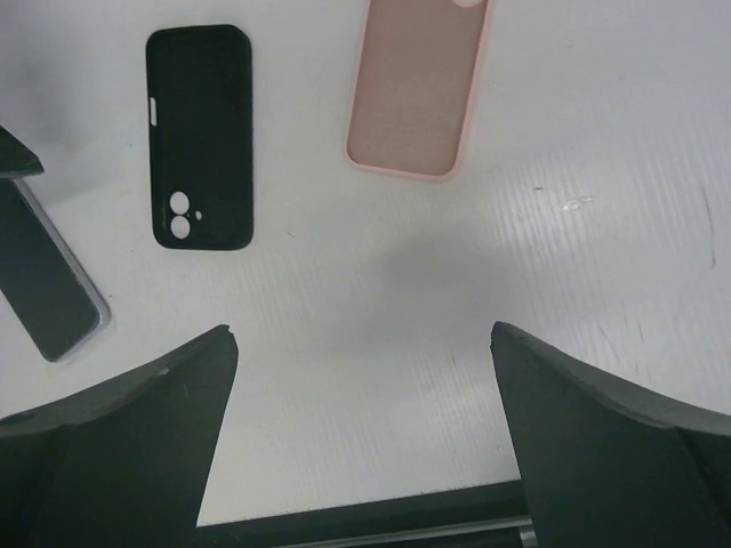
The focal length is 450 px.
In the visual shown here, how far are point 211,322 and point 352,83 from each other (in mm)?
194

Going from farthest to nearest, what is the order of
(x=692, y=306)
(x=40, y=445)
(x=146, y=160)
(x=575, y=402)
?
(x=146, y=160), (x=692, y=306), (x=575, y=402), (x=40, y=445)

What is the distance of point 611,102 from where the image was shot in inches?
10.07

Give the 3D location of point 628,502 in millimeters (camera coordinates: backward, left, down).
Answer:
(-72, -43, 36)

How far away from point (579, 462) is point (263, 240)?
26.1 centimetres

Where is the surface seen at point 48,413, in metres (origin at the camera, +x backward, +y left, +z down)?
(-0.077, 0.055, 0.023)

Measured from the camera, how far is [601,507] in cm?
8.0

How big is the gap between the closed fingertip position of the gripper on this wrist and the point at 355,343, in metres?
0.16

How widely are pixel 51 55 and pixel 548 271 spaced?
1.281ft

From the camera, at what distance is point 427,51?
270 millimetres

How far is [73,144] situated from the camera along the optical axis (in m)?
0.34

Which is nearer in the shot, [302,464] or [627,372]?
[627,372]

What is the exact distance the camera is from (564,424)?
9.5 centimetres

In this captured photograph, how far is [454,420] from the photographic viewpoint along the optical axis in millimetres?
299

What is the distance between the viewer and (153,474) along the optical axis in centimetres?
9.2

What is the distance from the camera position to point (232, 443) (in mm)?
338

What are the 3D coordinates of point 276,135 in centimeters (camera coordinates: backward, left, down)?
(-30.2, 6.1, -9.8)

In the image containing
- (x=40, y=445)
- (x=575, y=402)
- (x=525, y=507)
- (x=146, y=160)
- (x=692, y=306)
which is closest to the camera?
(x=40, y=445)

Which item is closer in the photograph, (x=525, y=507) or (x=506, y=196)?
(x=506, y=196)

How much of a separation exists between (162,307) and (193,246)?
2.19 inches

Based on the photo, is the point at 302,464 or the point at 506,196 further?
the point at 302,464

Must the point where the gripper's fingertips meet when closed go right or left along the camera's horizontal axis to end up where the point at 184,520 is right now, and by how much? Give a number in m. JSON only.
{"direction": "left", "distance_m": 0.043}

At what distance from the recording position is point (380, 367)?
30.6 centimetres

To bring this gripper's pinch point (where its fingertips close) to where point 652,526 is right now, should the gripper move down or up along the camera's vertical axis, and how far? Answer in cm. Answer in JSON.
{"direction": "down", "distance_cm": 2.1}

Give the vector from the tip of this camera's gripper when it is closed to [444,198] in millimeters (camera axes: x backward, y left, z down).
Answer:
(-133, -51, -70)

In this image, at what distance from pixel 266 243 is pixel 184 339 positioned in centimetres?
10.1

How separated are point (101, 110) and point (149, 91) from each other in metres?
0.04
